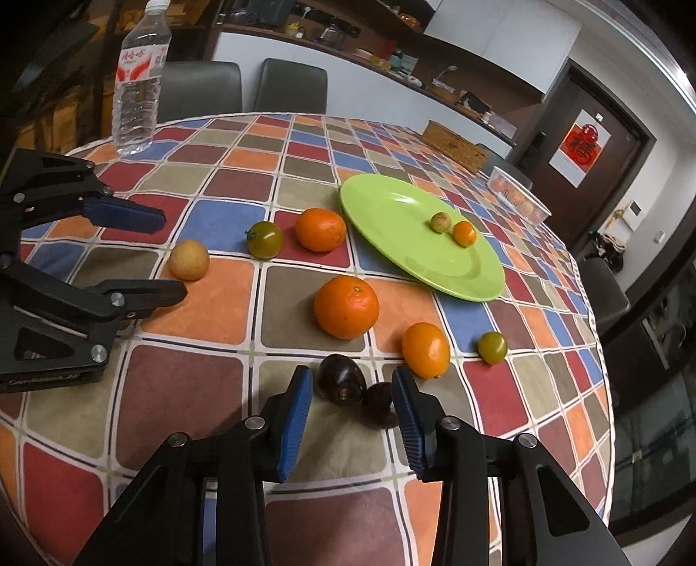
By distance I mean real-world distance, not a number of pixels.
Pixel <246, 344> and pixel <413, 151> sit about 70.9 centimetres from each other.
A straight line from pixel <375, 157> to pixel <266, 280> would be 39.4 centimetres long.
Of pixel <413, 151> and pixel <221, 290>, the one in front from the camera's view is pixel <221, 290>.
